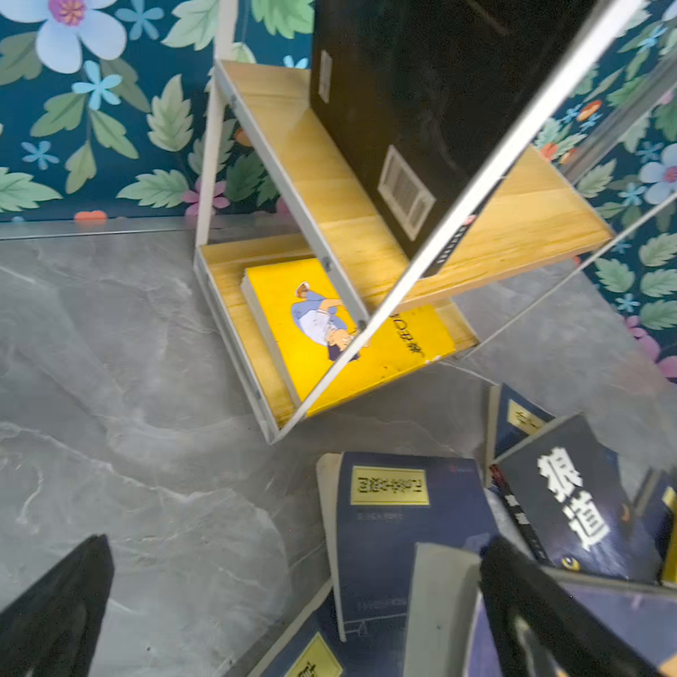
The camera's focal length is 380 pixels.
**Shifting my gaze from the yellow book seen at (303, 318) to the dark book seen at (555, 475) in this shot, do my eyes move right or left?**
right

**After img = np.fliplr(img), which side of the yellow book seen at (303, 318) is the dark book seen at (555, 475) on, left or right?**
left

